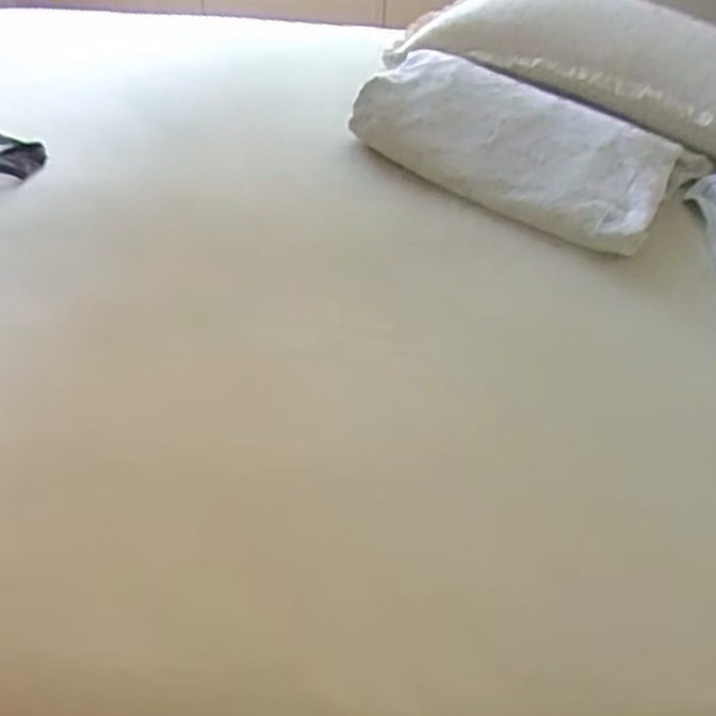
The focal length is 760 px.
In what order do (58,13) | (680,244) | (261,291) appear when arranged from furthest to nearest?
(58,13)
(680,244)
(261,291)

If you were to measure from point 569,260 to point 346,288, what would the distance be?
34.4 centimetres

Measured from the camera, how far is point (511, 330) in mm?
1073

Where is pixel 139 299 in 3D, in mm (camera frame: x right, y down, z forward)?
(-304, -81, 1048)

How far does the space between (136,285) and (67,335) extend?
0.378ft

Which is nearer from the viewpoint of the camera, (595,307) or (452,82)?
(595,307)

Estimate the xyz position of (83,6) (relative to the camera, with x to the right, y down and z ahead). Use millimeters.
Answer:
(-629, -805, 1734)

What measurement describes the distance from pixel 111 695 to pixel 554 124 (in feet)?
3.38

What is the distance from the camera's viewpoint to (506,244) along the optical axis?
3.833 ft

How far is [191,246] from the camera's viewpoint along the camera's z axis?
3.592 ft

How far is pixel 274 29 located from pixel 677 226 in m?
1.03

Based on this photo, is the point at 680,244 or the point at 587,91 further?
the point at 587,91

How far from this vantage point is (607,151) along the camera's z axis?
1212 millimetres

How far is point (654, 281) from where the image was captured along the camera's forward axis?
43.56 inches

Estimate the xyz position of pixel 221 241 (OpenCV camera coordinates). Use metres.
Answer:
(-0.203, -0.173, 1.120)

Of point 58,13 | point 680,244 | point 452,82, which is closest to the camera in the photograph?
point 680,244

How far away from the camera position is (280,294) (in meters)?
1.06

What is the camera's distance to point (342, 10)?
5.894 ft

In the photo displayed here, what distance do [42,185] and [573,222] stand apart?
2.740ft

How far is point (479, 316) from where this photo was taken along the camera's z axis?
1090 millimetres

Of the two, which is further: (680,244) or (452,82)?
(452,82)

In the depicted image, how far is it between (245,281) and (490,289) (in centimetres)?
35.8

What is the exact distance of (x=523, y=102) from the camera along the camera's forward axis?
1.29 metres
